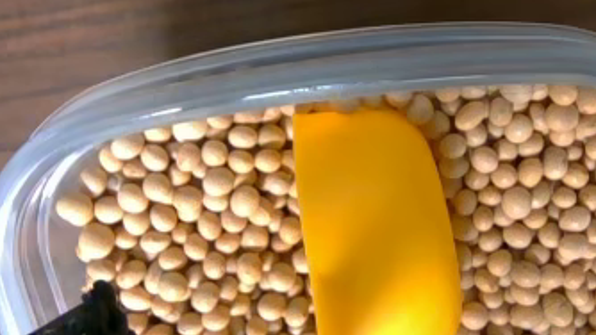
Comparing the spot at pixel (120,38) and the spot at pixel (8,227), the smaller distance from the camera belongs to the spot at pixel (8,227).
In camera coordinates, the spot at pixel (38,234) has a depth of 14 centimeters.
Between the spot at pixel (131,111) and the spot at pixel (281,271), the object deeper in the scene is the spot at pixel (281,271).
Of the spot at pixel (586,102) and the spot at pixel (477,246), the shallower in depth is the spot at pixel (586,102).
